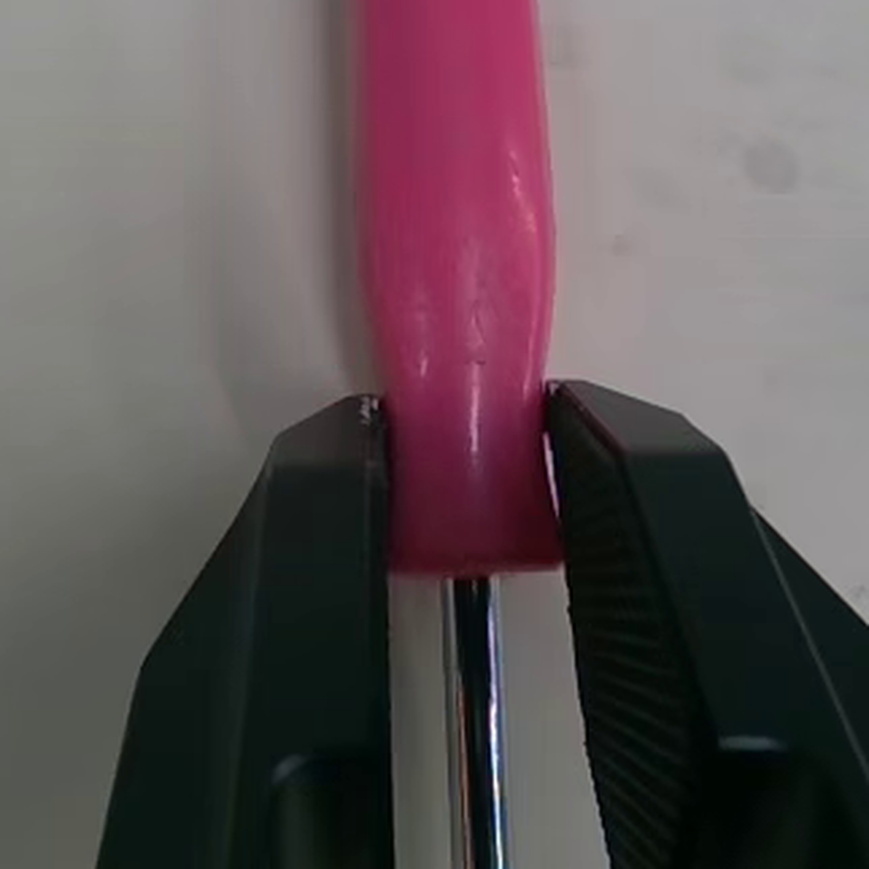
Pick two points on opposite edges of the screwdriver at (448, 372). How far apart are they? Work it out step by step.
Actual size: about 1.5 cm
Edge pixels: (383, 377), (544, 367)
Size in the image = sqrt((544 - 383)^2 + (377 - 367)^2) = 161 px
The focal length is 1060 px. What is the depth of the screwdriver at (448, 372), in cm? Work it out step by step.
Distance = focal length * actual size / size in the image = 1060 * 1.5 / 161 = 9.9 cm
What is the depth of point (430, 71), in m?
0.101
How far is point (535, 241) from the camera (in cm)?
9.9
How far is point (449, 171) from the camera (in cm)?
9.8
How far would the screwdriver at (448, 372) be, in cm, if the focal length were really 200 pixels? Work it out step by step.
Distance = focal length * actual size / size in the image = 200 * 1.5 / 161 = 1.9 cm
